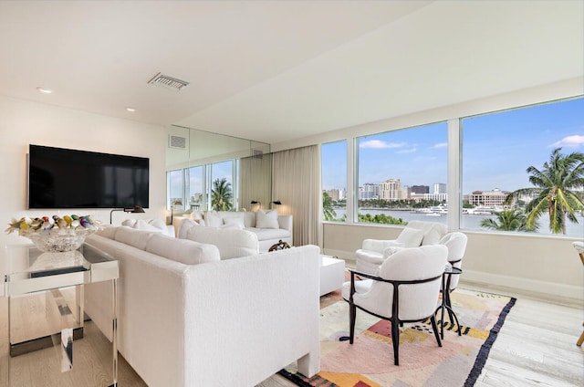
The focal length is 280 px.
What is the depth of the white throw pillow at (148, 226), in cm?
333.6
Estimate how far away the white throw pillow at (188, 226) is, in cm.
295.7
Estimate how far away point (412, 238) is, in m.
3.771
